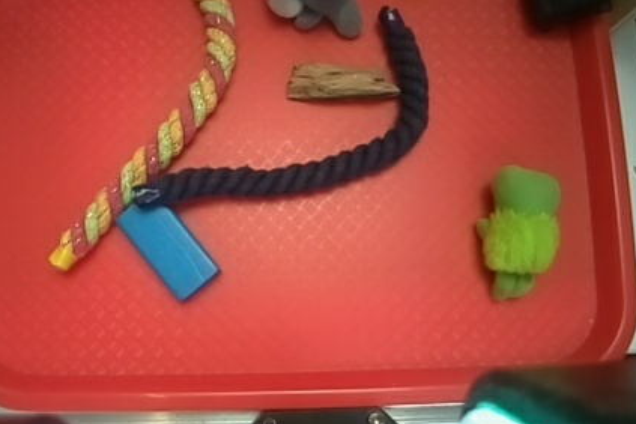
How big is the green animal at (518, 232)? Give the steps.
Physical size ≈ 7.0 cm
Endpoints: (518, 167), (518, 296)
Size in pixels = 296 - 167 = 129 px
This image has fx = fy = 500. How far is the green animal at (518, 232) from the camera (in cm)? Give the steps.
Distance = focal length * physical size / size in pixels = 500 * 7.0 / 129 = 27.1 cm
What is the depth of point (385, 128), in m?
0.288
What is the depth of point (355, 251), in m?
0.283
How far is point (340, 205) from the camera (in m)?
0.285
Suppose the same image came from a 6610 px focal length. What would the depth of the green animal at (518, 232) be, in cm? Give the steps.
Distance = focal length * physical size / size in pixels = 6610 * 7.0 / 129 = 358.7 cm
